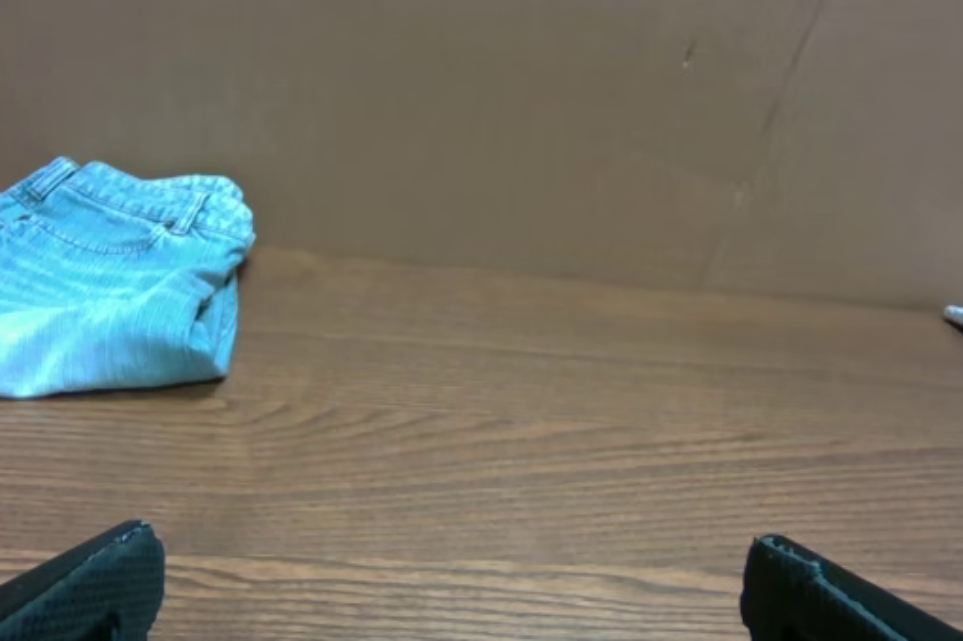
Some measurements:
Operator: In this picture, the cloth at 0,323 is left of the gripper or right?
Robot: Left.
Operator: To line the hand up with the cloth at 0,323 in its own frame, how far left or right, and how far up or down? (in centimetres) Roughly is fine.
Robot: Left by 28 cm, down by 8 cm.
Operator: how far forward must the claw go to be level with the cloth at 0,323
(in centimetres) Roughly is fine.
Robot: 26 cm.
